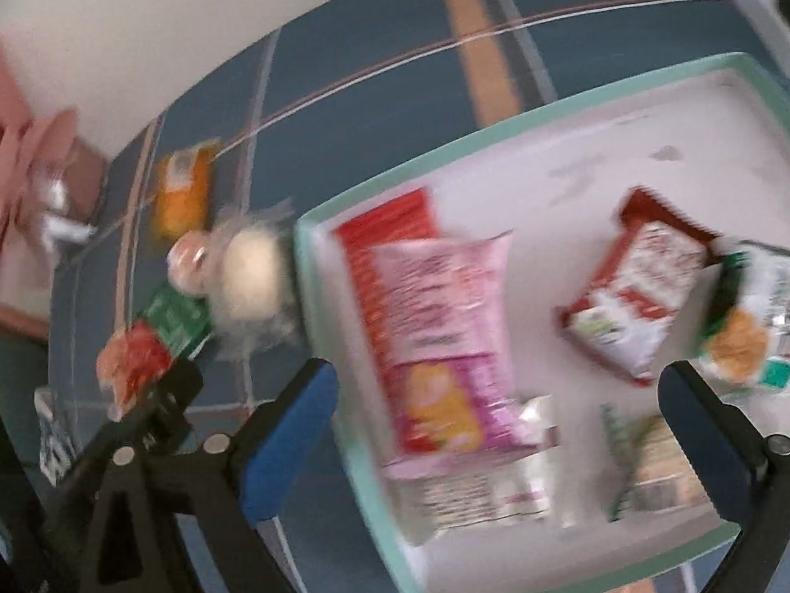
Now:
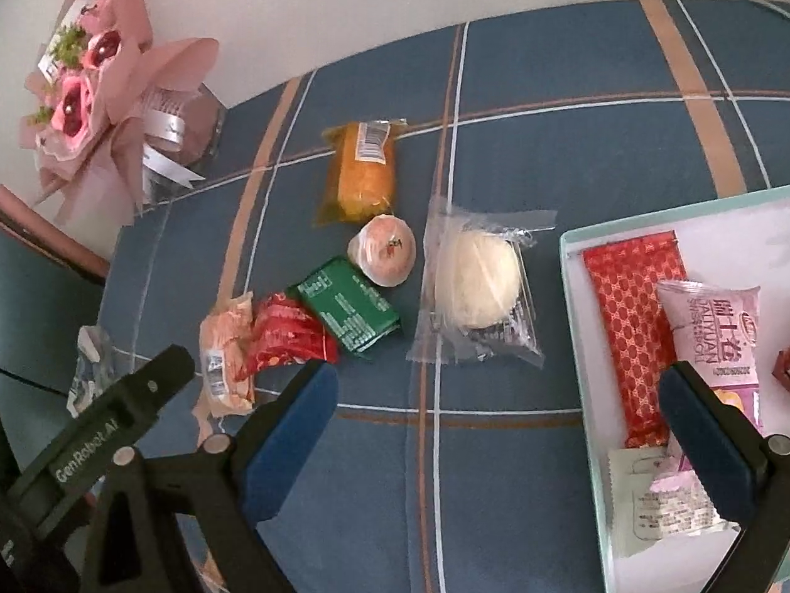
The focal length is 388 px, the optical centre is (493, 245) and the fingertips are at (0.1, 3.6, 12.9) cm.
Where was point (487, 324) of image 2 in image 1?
[257, 316]
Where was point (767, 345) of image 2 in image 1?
[543, 300]
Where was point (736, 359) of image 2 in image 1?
[443, 325]
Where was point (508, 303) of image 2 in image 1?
[269, 293]
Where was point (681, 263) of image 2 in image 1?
[431, 220]
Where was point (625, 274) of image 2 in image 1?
[373, 243]
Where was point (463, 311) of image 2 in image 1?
[232, 308]
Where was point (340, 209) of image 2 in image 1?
[166, 237]
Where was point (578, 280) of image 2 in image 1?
[333, 258]
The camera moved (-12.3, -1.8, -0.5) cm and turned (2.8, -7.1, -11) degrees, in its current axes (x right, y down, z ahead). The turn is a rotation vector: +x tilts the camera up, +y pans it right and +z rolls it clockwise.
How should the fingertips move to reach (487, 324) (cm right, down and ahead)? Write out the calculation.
Match in image 1: (257, 316)
Lens distortion: too large to triangulate
Depth by eye ~ 21.8 cm
Right of the camera = (x - centre x) * depth / focal length = (487 - 493) * 21.8 / 388 = -0.3 cm
Down from the camera = (y - centre y) * depth / focal length = (324 - 245) * 21.8 / 388 = 4.4 cm
Offset = (right, down, depth) - fingertips = (-0.3, 4.4, 21.8) - (0.1, 3.6, 12.9) = (-0.4, 0.8, 8.9) cm
Between the fingers? no
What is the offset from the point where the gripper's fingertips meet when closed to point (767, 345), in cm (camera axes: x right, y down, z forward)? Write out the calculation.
Match in image 1: (543, 300)
Lens distortion: too large to triangulate
Depth by eye ~ 19.0 cm
Right of the camera ~ 17.0 cm
Down from the camera ~ 6.2 cm
Offset = (right, down, depth) - fingertips = (17.0, 6.2, 19.0) - (0.1, 3.6, 12.9) = (16.9, 2.6, 6.1) cm
Between the fingers? no
